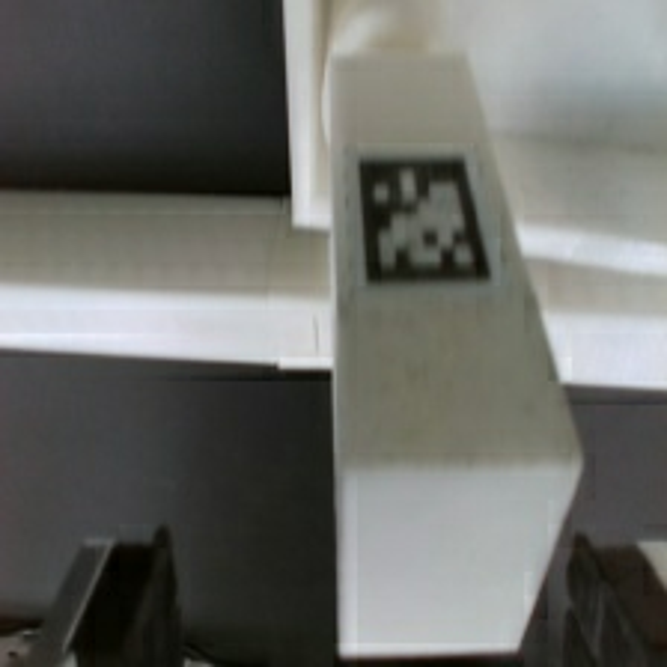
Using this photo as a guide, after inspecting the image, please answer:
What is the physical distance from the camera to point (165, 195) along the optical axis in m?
0.184

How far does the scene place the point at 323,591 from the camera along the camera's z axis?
328 mm

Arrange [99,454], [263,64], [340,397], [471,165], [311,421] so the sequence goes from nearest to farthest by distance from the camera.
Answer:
[340,397] < [471,165] < [263,64] < [311,421] < [99,454]

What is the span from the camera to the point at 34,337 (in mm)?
180

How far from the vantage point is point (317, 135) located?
0.128 metres

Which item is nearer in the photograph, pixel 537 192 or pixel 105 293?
pixel 537 192

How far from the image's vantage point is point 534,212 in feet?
0.443

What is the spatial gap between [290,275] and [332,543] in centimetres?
15.9

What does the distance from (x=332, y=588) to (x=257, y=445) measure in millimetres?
102

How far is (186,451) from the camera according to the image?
26.6 cm

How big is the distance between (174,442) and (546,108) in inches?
8.20

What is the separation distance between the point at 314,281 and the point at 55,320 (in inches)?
3.83

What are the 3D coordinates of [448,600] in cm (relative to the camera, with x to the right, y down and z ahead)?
(1.7, 2.4, 7.3)

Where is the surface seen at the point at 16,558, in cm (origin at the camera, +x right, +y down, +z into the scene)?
(-23.9, 9.6, 34.9)

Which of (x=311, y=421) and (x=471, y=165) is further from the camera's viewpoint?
(x=311, y=421)

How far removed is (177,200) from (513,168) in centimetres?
12.1

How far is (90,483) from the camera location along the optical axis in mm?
291

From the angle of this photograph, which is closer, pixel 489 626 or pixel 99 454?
pixel 489 626

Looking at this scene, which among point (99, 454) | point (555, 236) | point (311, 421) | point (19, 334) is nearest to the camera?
point (555, 236)

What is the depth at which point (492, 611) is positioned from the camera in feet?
0.246

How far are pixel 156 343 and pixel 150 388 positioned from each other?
0.077 metres

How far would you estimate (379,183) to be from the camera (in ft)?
0.281

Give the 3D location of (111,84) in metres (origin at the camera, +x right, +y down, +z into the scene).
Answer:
(-0.079, -0.048, 0.165)
